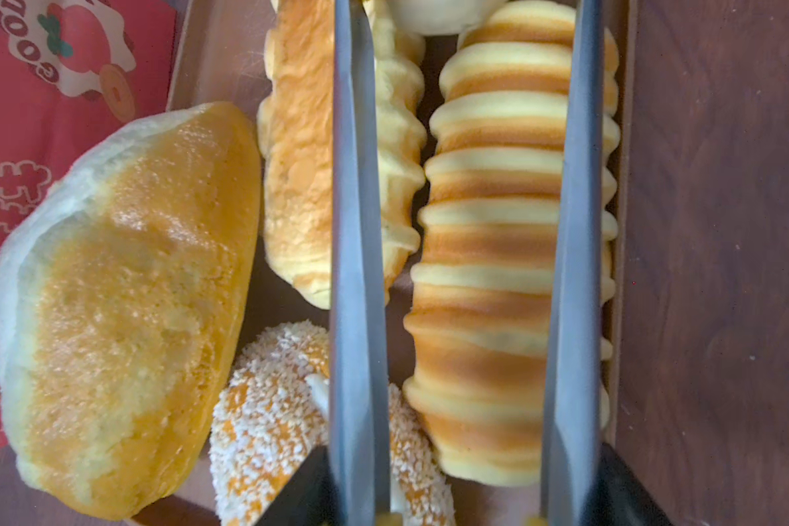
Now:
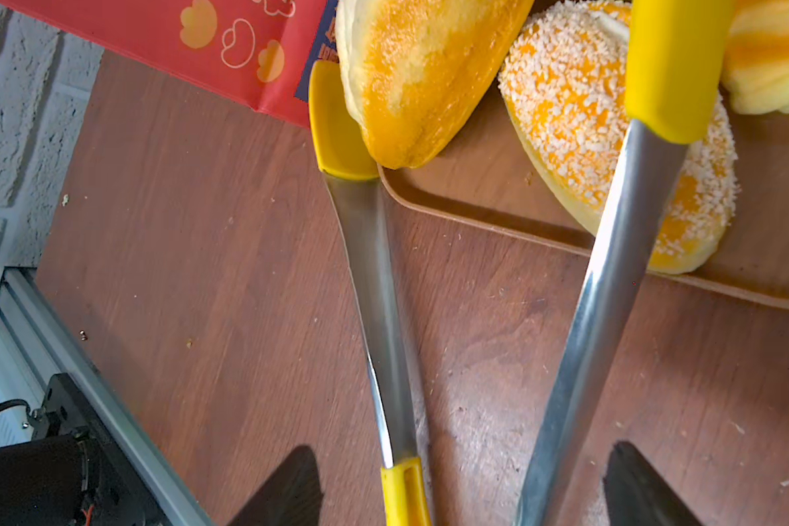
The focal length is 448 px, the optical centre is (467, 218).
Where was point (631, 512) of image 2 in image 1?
on the gripper
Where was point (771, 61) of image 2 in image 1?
[442, 437]
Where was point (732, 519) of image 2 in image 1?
out of view
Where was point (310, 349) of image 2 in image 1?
out of view
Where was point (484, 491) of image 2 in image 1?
out of view
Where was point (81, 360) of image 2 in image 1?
out of view
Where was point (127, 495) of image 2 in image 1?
out of view
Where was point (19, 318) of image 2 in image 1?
out of view
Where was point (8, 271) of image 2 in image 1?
out of view
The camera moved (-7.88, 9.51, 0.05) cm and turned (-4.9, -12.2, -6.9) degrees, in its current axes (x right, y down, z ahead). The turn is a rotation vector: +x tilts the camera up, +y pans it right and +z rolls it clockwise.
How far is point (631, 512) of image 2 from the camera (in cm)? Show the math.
Same point in image 1: it moves with the camera, so can't triangulate
Depth ≈ 8.2 cm
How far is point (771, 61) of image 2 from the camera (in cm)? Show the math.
Same point in image 1: (442, 437)
Lens distortion: small, but non-square pixels can throw off triangulation
Depth ≈ 13.7 cm
